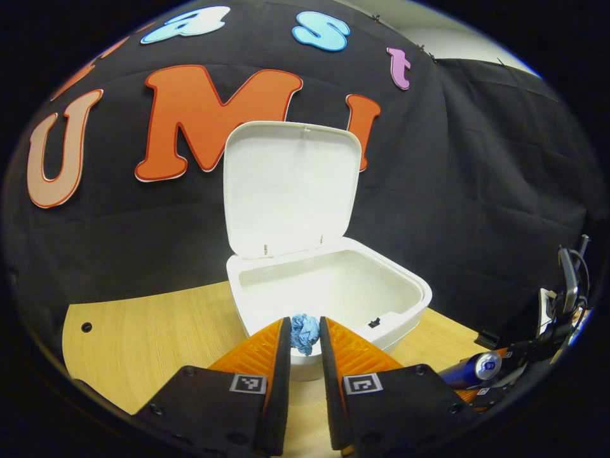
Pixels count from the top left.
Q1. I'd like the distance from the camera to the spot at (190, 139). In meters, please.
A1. 0.34 m

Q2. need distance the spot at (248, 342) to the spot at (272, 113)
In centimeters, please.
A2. 50 cm

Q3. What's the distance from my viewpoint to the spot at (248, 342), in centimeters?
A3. 10 cm

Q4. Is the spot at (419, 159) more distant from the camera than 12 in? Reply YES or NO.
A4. YES

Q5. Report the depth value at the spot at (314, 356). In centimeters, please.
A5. 12 cm

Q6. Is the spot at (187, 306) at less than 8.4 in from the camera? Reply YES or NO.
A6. NO

